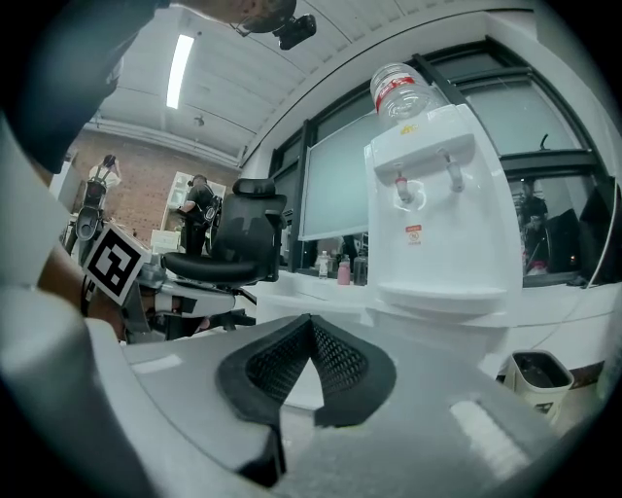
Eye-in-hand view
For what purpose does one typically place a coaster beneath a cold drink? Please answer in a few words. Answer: To protect the table surface
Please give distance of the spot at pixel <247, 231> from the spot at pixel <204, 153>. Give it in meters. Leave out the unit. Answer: 2.66
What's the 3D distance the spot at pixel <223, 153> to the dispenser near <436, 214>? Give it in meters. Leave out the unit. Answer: 3.42
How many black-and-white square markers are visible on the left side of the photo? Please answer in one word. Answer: One
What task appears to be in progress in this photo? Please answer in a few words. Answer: Moving a gripper near a water dispenser
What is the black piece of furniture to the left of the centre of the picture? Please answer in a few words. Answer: An office chair with a headrest
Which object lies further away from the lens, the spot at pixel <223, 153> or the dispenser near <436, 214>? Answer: spot at pixel <223, 153>
